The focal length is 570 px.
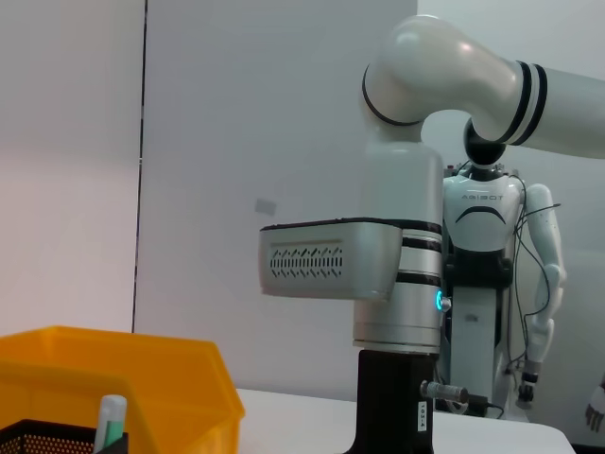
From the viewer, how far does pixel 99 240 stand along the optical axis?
30.89 inches

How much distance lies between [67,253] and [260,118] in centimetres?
32.2

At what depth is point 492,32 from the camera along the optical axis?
2791 millimetres

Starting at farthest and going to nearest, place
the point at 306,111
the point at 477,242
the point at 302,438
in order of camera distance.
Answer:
the point at 477,242
the point at 306,111
the point at 302,438

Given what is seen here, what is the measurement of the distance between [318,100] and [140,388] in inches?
18.32

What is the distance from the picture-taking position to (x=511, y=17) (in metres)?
2.78

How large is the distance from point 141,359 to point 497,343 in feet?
7.23

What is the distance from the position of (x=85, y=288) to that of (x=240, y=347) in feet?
0.75

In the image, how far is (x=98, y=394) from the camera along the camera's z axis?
0.42 metres

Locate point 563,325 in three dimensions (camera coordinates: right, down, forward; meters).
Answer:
(1.223, 0.440, 2.658)

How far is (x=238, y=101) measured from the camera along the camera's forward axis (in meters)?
0.84

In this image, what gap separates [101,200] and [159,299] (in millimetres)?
174

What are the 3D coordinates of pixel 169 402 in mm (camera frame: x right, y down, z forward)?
(-118, 162, 542)

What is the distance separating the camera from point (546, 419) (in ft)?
8.78

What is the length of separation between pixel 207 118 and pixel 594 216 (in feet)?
7.60

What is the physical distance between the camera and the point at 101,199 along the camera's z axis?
0.79m

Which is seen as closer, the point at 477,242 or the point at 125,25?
the point at 125,25

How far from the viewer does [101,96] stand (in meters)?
0.78

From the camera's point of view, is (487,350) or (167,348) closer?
(167,348)

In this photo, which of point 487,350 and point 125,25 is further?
point 487,350

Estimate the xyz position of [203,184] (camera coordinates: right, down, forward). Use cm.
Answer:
(-13.7, -6.6, 85.2)

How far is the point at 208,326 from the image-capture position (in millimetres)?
846

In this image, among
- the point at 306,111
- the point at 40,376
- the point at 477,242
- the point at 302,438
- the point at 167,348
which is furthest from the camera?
the point at 477,242
